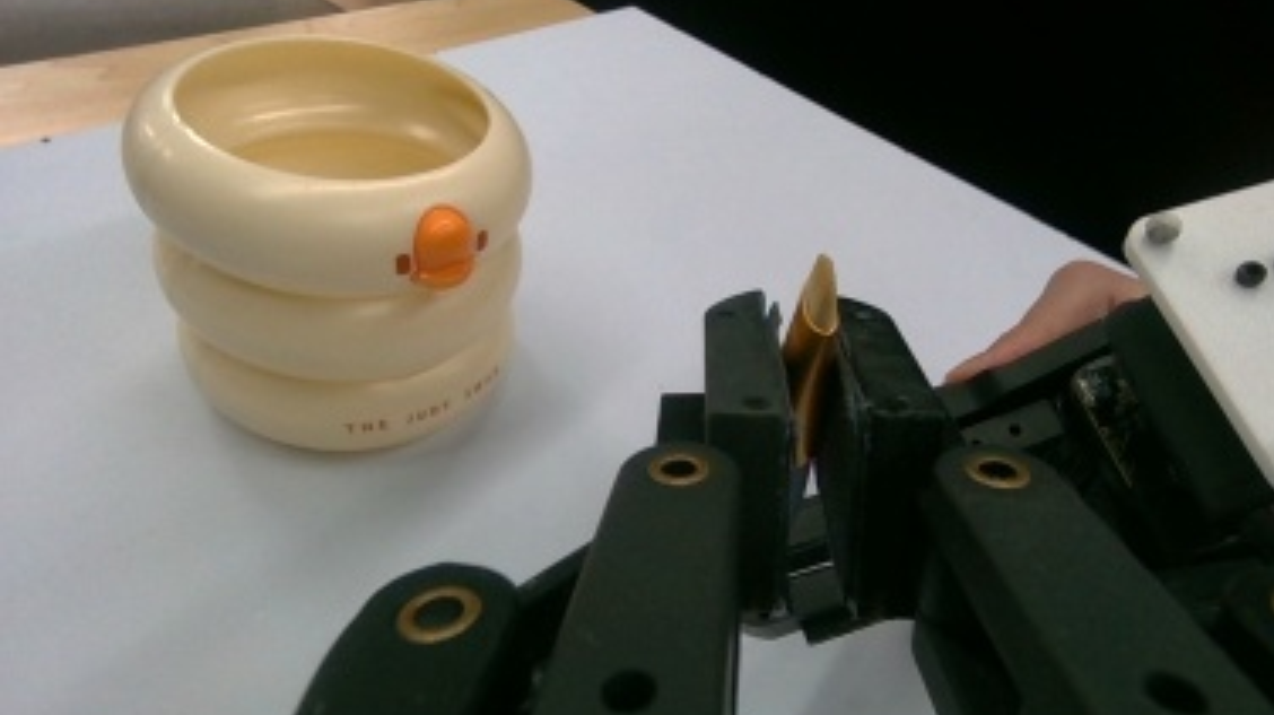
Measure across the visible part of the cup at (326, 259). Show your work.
Real span ≈ 12.5 cm
Opposite edges: (326, 38), (326, 448)
Apparent span = 448 - 38 = 410 px
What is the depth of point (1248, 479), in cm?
12.9
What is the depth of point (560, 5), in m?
0.596
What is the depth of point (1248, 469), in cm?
13.0
